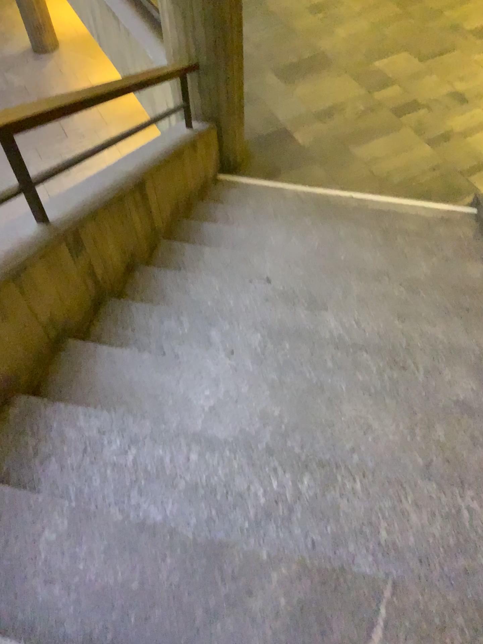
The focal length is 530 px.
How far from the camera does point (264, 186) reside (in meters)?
4.16

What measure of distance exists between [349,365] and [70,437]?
3.67ft

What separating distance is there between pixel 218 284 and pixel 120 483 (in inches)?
51.6

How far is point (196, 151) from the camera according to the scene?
3.55m

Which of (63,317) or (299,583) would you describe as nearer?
(299,583)

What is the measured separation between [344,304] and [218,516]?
1.39 m

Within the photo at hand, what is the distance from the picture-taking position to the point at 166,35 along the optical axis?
11.4 feet

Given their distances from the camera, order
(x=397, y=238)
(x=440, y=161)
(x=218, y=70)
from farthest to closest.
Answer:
(x=440, y=161), (x=218, y=70), (x=397, y=238)

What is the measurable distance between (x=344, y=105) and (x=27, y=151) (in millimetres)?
3491

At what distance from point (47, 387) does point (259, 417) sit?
77 cm

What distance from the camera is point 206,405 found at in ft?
6.21

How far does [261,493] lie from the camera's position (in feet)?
5.13

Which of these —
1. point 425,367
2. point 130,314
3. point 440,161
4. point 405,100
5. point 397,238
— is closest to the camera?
point 425,367

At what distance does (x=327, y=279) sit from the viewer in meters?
2.85

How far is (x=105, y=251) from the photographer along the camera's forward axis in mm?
2326

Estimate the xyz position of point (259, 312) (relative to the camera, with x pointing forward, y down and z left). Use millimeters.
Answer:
(2482, -16, -87)

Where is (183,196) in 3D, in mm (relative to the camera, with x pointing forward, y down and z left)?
(3336, -746, 355)

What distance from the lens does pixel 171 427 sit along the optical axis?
1.72 meters

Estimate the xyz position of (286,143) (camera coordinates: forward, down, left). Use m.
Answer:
(4.62, -1.49, -0.40)

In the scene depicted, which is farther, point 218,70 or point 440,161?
point 440,161

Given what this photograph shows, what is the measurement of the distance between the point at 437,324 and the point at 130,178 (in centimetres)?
161

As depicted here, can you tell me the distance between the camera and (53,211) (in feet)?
7.16

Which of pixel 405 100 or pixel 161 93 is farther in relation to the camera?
pixel 405 100
